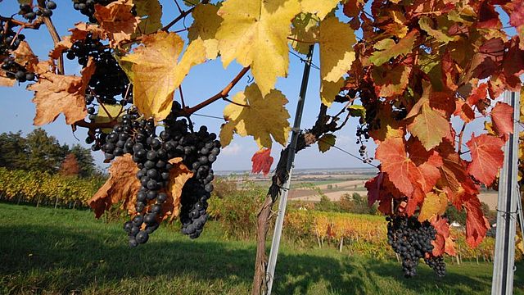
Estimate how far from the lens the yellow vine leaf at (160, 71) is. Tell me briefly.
Maybe 0.472m.
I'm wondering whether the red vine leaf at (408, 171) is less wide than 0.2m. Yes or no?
Yes.
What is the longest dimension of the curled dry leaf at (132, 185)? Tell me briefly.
Around 0.136m, longest side.
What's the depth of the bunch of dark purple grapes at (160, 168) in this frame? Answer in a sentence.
The bunch of dark purple grapes at (160, 168) sits about 0.497m away.
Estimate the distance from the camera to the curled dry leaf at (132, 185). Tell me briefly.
Depth: 0.513m.
